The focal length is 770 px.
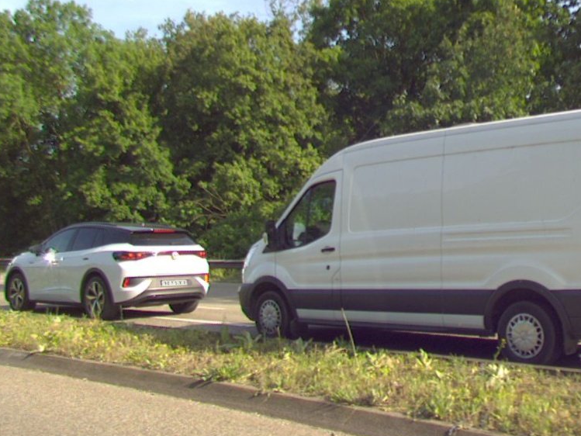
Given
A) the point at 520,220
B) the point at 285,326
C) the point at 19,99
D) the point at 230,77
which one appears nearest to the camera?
the point at 520,220

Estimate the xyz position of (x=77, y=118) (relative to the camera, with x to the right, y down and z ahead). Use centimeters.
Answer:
(-1352, -631, 5362)

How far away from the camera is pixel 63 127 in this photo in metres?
48.3

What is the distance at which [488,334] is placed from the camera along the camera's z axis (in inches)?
292

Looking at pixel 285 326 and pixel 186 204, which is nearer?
pixel 285 326

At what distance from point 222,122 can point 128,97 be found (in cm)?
644

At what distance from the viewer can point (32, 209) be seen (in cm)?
5153

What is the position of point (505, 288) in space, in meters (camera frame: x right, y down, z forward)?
(2.06, 0.66, 7.21)

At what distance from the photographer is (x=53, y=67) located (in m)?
50.0

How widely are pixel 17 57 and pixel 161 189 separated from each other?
12.3 metres

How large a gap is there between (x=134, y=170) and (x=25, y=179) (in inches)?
413

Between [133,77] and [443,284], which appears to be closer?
[443,284]

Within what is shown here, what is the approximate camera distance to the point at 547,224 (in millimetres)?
6813

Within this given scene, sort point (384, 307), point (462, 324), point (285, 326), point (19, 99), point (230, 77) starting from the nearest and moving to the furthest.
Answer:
1. point (462, 324)
2. point (384, 307)
3. point (285, 326)
4. point (230, 77)
5. point (19, 99)

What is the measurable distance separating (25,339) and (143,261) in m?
3.02

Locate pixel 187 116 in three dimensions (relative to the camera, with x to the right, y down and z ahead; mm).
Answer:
(-5431, -5311, 43687)

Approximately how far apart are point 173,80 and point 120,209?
8.29m

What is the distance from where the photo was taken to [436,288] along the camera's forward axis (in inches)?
307

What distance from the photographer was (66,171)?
51111 millimetres

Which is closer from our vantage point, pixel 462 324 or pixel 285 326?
pixel 462 324

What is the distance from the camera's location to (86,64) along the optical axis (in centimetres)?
4947

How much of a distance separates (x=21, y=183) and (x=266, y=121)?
65.7 feet

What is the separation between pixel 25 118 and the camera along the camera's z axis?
44752mm
